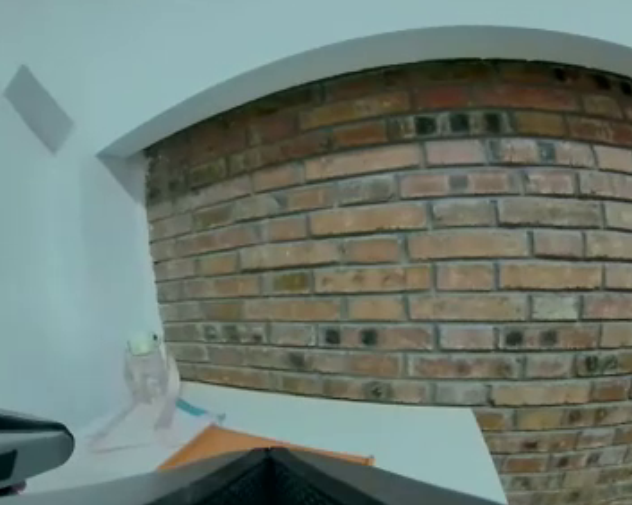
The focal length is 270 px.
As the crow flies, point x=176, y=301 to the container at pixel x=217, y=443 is four hundred seventy-two millimetres.
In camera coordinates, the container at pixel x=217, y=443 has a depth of two hundred eighty-nine millimetres.
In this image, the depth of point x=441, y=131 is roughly five hundred fifteen millimetres.
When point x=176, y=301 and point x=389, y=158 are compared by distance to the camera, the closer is point x=389, y=158.
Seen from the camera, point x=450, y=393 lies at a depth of four hundred eighty-six millimetres.
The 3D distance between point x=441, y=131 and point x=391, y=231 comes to two hundred twenty-two millimetres.
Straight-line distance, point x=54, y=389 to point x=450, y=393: eight hundred sixty-one millimetres.
